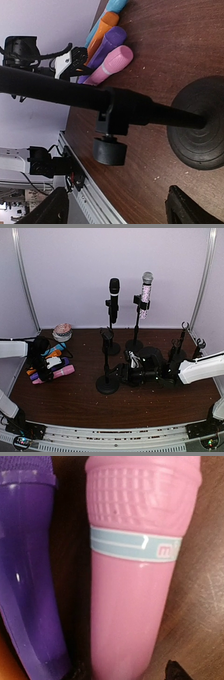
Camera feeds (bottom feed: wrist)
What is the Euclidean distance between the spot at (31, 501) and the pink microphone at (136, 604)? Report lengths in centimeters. 5.8 centimeters
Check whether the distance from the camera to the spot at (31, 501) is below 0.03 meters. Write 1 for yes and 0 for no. 0
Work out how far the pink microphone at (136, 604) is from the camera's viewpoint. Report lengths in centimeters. 6.3 centimeters
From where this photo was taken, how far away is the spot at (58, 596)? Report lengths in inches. 4.5 inches
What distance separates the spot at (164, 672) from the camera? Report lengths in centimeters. 11.1 centimeters
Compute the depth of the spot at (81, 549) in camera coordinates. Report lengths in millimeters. 103 millimeters
